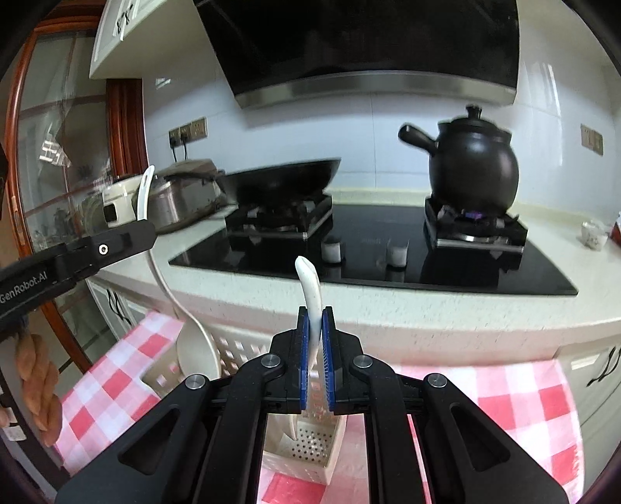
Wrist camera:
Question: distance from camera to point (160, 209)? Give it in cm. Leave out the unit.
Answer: 62.4

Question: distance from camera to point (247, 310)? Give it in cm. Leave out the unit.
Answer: 31.0

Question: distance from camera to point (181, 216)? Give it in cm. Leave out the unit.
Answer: 67.0

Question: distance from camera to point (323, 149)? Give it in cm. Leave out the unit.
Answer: 75.6

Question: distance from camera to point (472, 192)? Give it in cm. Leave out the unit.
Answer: 36.1

